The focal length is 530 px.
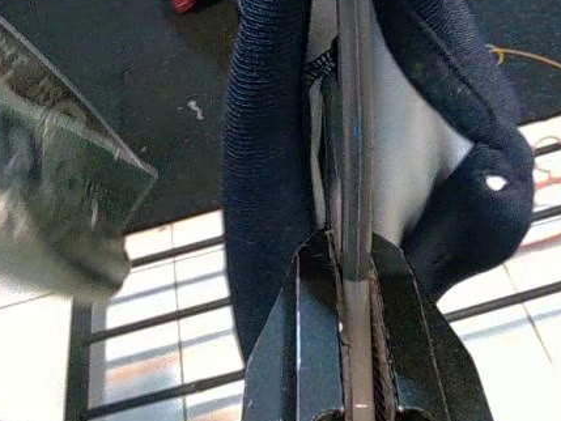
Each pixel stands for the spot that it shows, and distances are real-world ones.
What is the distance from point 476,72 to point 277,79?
50mm

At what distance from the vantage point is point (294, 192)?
11.8 cm

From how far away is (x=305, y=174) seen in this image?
117mm

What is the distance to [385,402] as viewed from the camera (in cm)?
7.2

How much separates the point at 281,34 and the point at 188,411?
844 millimetres

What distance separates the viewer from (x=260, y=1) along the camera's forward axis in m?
0.095

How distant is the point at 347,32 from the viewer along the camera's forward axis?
0.084m

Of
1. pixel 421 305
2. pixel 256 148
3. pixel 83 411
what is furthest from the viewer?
pixel 83 411

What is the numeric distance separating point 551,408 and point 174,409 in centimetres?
55.8

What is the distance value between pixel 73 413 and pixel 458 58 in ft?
2.643

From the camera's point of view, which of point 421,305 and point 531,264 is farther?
point 531,264

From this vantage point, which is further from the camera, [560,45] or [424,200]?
[560,45]

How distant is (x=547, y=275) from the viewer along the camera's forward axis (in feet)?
2.738

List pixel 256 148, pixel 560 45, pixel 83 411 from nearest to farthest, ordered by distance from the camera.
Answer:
pixel 256 148 → pixel 83 411 → pixel 560 45

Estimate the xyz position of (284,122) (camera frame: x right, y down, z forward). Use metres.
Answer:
(0.001, -0.018, 0.109)

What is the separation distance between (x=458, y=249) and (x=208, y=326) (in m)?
0.807

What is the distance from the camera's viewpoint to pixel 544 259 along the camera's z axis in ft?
2.770

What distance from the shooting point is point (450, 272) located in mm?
149

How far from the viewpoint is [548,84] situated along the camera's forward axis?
1007 mm

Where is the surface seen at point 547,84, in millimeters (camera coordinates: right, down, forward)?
(526, -248, 1008)

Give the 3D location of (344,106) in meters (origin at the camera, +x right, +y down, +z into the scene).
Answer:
(0.011, -0.018, 0.088)
